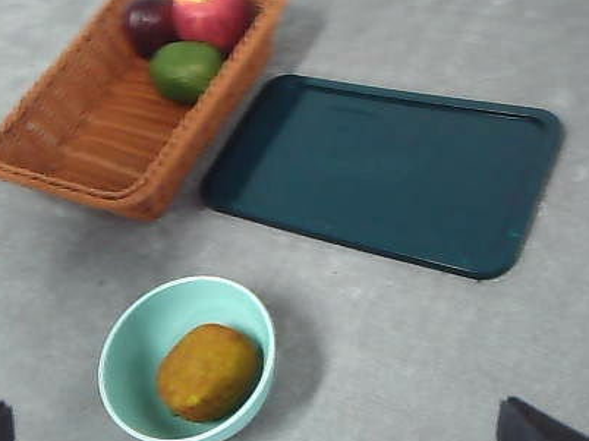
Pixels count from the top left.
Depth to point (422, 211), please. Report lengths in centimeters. 51.6
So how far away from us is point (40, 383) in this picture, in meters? 0.498
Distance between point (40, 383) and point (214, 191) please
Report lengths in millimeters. 213
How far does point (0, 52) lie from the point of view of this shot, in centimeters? 78.5
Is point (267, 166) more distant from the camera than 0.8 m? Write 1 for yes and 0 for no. 0
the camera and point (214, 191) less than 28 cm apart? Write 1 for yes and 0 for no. 0
